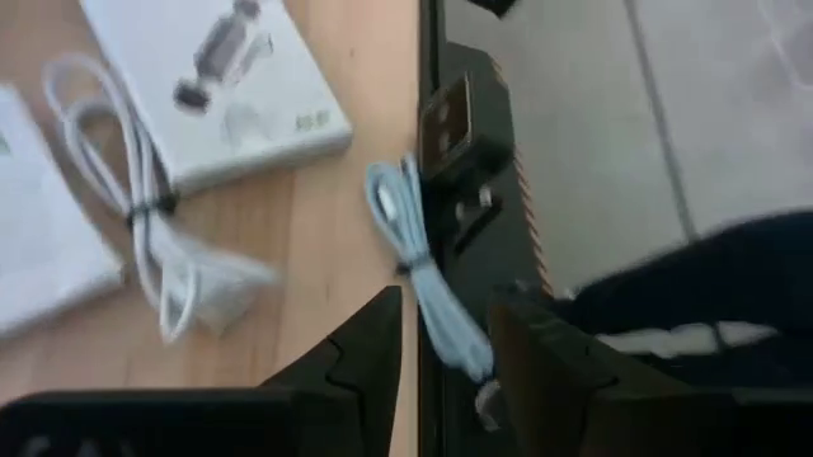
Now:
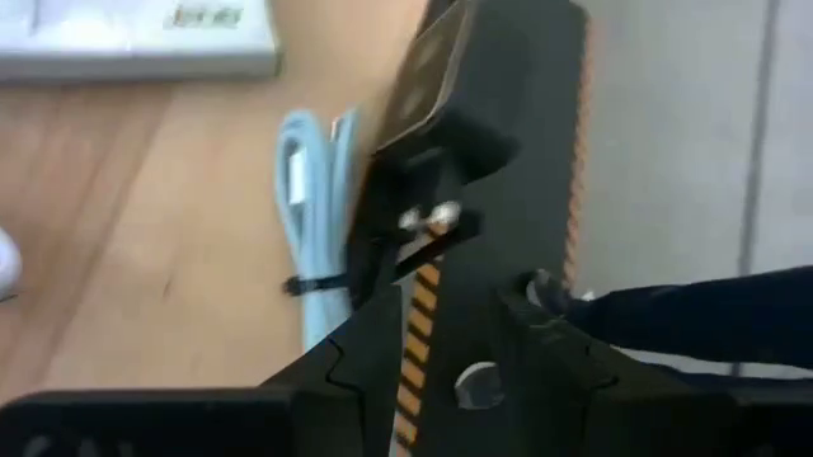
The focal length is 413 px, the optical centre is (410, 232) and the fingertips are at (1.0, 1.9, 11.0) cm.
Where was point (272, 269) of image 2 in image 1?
[384, 267]
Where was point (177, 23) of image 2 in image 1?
[300, 127]
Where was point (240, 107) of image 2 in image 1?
[335, 171]
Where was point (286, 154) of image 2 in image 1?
[375, 190]
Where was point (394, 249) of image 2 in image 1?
[449, 237]
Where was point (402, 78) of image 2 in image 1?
[428, 129]
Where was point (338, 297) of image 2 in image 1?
[433, 270]
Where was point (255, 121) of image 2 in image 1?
[346, 178]
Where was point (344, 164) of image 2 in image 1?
[417, 186]
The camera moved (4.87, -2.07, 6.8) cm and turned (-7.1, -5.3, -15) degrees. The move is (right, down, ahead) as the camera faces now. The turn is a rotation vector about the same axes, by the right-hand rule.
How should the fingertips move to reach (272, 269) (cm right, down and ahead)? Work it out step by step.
Match in image 1: (384, 267)
Lens distortion: small
With the camera's turn undone = (384, 267) rotated by (7.1, 5.3, 15) degrees = (420, 213)
Shift in x = 420 - 272 = 148 px
Pixels from centre = 420 - 410 = 10 px
Depth = (focal length * move right - pixels from centre * move ahead) / shift = (413 * 4.87 - 10 * 6.8) / 148 = (2011.31 - 68) / 148 = 1943.31 / 148 = 13.1 cm
Right of the camera = (x - centre x) * depth / focal length = (272 - 410) * 13.1 / 413 = -4.4 cm
Down from the camera = (y - centre y) * depth / focal length = (269 - 232) * 13.1 / 413 = 1.2 cm
From the fingertips = (right, down, depth) - fingertips = (-4.4, 1.2, 13.1) - (1.0, 1.9, 11.0) = (-5.4, -0.7, 2.1) cm
Would closing now pinch that exact spot? no
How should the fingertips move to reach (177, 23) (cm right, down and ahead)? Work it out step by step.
Match in image 1: (300, 127)
Lens distortion: small
With the camera's turn undone = (300, 127) rotated by (7.1, 5.3, 15) degrees = (374, 52)
Shift in x = 374 - 177 = 197 px
Pixels from centre = 374 - 410 = -36 px
Depth = (focal length * move right - pixels from centre * move ahead) / shift = (413 * 4.87 - (-36) * 6.8) / 197 = (2011.31 - (-244.8)) / 197 = 2256.11 / 197 = 11.5 cm
Right of the camera = (x - centre x) * depth / focal length = (177 - 410) * 11.5 / 413 = -6.5 cm
Down from the camera = (y - centre y) * depth / focal length = (23 - 232) * 11.5 / 413 = -5.8 cm
From the fingertips = (right, down, depth) - fingertips = (-6.5, -5.8, 11.5) - (1.0, 1.9, 11.0) = (-7.5, -7.7, 0.5) cm
Would closing now pinch that exact spot? no
